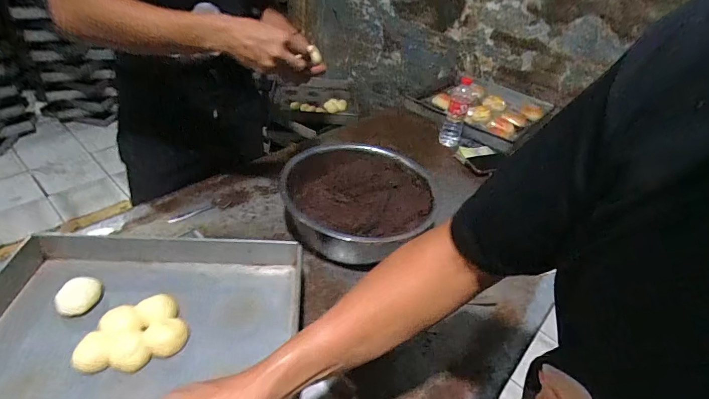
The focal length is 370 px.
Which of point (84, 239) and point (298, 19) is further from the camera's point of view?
point (298, 19)

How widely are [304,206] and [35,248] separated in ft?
1.489

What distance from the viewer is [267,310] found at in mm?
631

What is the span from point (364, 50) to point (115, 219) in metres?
1.553

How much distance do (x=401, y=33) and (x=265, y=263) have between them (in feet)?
5.541

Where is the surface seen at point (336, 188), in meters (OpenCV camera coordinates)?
(-0.041, -0.024, 0.830)

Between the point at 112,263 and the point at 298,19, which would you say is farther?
the point at 298,19

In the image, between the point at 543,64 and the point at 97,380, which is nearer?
the point at 97,380

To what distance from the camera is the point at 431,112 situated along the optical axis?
56.41 inches

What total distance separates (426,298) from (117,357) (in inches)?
17.79

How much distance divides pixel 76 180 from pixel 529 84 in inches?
98.64

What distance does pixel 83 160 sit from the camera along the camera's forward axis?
7.818 feet

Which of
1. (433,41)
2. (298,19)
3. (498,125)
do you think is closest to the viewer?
(498,125)

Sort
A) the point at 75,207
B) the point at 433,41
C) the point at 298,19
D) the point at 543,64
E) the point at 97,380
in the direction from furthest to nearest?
the point at 298,19 > the point at 75,207 > the point at 433,41 > the point at 543,64 > the point at 97,380

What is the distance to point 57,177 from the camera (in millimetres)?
2189

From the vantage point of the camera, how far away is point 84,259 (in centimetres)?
66.2

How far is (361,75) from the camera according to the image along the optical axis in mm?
2199

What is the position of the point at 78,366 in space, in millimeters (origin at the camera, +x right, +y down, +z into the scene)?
(-378, 228, 513)

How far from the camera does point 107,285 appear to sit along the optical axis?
62.7 centimetres

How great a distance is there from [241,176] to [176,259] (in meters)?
0.378

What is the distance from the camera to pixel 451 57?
1904 mm

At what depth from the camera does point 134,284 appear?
0.637 m

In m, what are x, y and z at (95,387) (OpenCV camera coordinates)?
(-0.349, 0.253, 0.505)
